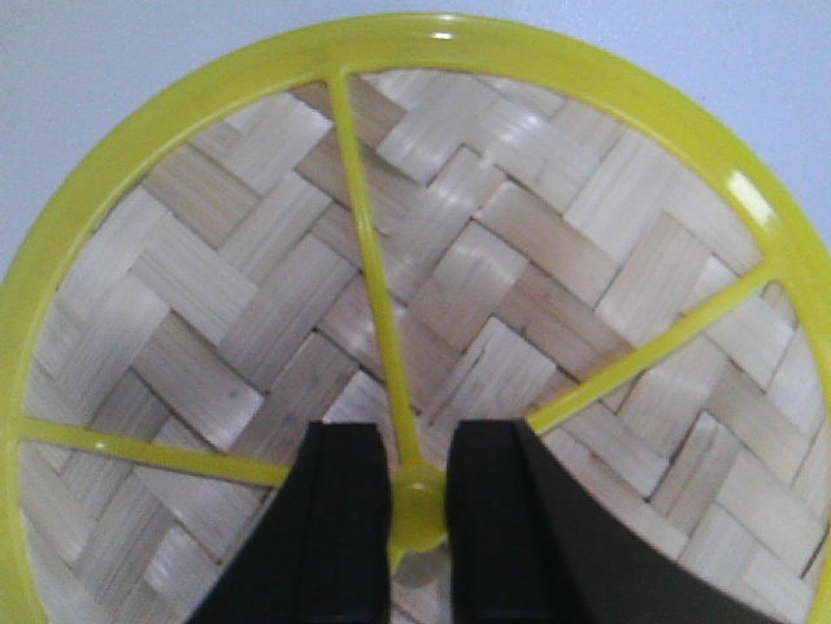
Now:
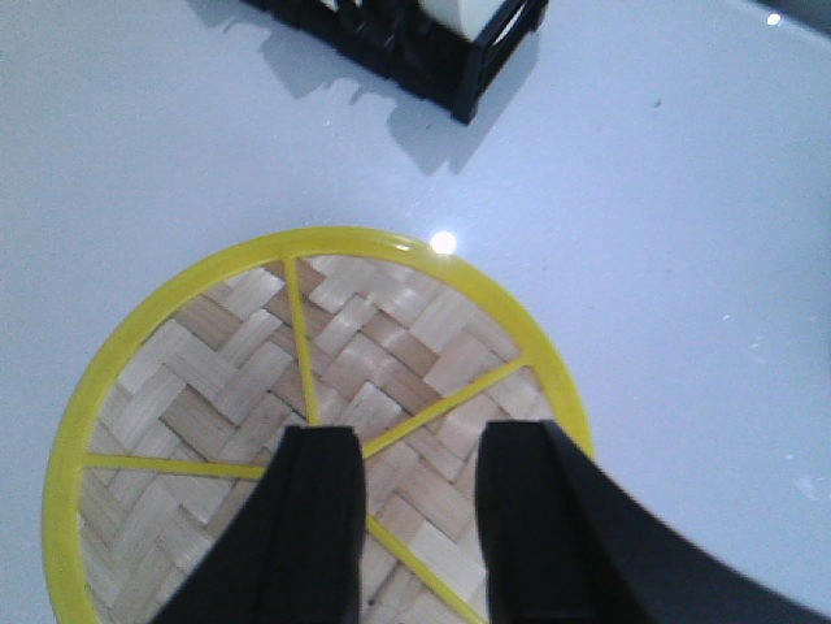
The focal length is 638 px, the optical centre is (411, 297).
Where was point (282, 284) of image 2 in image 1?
[327, 124]
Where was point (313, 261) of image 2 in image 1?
[382, 82]
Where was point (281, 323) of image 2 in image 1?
[329, 200]
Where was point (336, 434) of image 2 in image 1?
on the gripper
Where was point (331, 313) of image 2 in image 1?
[421, 183]
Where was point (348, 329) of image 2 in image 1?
[453, 215]
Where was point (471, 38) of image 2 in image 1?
out of view
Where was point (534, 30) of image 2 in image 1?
out of view
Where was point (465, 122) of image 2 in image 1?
out of view
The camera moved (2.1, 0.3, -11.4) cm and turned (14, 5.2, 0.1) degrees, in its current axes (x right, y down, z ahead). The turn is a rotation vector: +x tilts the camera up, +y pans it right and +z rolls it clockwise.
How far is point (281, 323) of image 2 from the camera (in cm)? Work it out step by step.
Same point in image 1: (329, 200)
Lens distortion: small
Without the rotation = (329, 200) rotated by (-14, -5.2, -0.1) degrees = (270, 357)
Parallax in y = 357 - 323 = 34 px
Pixels from centre = 357 - 297 = 60 px
Depth = (focal length × move down - pixels from centre × move ahead) / parallax = (638 × 0.3 - 60 × (-11.4)) / 34 = (191.4 - (-684)) / 34 = 875.4 / 34 = 25.7 cm
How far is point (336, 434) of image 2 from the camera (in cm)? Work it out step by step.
Same point in image 1: it moves with the camera, so can't triangulate
Depth ≈ 10.9 cm
